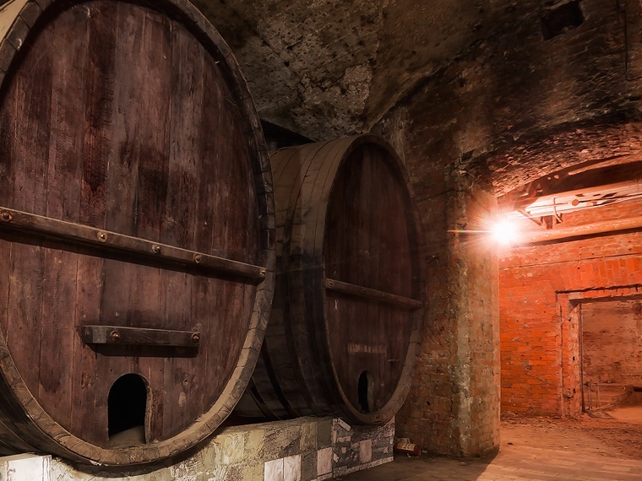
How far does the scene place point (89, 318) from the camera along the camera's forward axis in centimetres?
209

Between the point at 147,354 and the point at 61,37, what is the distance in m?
1.24

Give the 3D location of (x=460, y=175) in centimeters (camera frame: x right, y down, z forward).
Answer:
(120, -57, 514)

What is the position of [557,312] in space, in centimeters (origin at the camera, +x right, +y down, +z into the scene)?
(332, 101, 845)

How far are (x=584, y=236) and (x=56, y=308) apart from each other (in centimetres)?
768

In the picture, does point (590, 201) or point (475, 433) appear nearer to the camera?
point (475, 433)

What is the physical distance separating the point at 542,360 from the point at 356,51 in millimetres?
5638

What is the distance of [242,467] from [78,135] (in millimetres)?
1797

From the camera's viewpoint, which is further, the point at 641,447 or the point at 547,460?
the point at 641,447

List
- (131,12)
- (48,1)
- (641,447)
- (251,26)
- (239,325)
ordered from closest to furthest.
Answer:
(48,1), (131,12), (239,325), (251,26), (641,447)

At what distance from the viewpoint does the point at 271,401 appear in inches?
134

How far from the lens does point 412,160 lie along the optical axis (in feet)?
17.9

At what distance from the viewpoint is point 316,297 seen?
314 centimetres

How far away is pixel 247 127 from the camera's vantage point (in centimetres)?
294

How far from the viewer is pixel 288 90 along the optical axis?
15.9 feet

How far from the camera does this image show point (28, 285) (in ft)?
6.22

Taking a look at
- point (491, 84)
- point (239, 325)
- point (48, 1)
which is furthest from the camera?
point (491, 84)

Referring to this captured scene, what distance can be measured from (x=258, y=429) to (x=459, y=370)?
7.88 ft

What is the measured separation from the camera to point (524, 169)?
544 cm

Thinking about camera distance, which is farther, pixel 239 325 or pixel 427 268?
pixel 427 268

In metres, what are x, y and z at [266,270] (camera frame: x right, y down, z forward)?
(-0.27, 0.15, 2.94)

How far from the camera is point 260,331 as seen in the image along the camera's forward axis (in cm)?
287

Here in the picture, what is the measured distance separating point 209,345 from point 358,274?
1.35 metres
